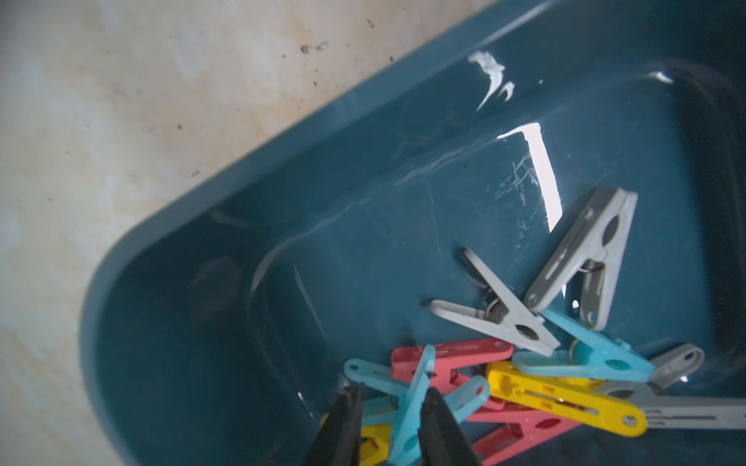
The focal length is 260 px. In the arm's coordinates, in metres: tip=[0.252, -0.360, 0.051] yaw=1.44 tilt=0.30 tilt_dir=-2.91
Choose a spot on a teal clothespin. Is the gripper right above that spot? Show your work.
Teal clothespin: at (416, 387)
Going straight down, the gripper lands at: (389, 338)
Gap right in the picture: about 0.014 m
Gap up in the picture: about -0.004 m
Picture right, in the arm's axes = (cos(yaw), sin(yaw)) = (cos(1.44), sin(1.44)) = (0.130, 0.991)
Picture up, in the arm's axes = (-sin(yaw), cos(yaw)) = (-0.991, 0.130)
Move = gap right * picture right + gap up * picture up = 0.014 * (0.130, 0.991) + (-0.004) * (-0.991, 0.130) = (0.006, 0.013) m
New position = tip + move = (0.252, -0.360) + (0.006, 0.013) = (0.258, -0.347) m
Distance to move = sqrt(0.006^2 + 0.013^2) = 0.014 m
Lined up (within 0.02 m)? 0.014 < 0.02, so yes
